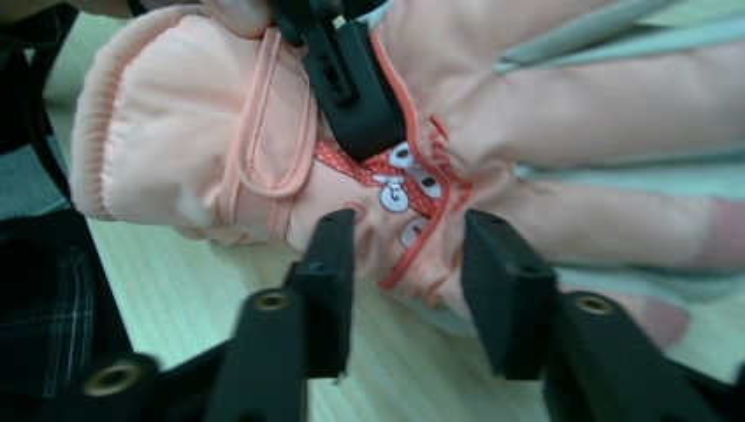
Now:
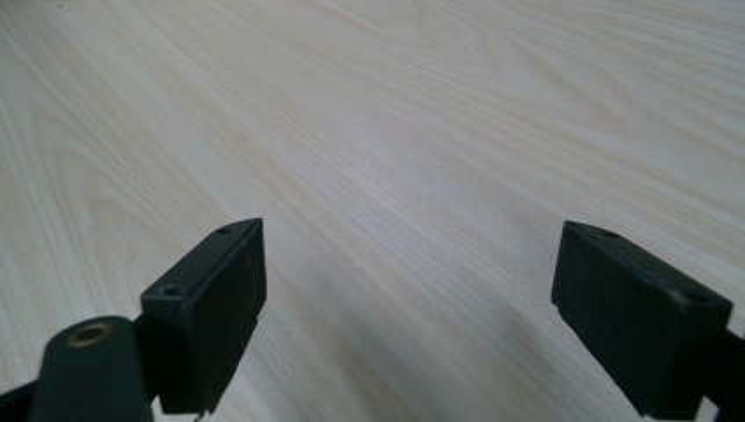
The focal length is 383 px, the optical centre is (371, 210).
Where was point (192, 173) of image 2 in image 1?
hidden
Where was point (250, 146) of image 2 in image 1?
hidden
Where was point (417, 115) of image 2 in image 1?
hidden
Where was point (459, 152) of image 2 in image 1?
hidden
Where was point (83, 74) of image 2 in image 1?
hidden
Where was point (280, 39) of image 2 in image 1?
hidden
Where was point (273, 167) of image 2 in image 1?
hidden
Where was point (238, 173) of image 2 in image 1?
hidden
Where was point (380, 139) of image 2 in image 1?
hidden
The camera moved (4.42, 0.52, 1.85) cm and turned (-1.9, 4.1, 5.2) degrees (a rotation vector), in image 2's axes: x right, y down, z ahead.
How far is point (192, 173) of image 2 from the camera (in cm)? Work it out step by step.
Same point in image 1: hidden, so can't triangulate
Depth ≈ 16.7 cm
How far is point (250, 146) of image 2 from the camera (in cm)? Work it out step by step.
Same point in image 1: hidden, so can't triangulate
Depth ≈ 17.0 cm
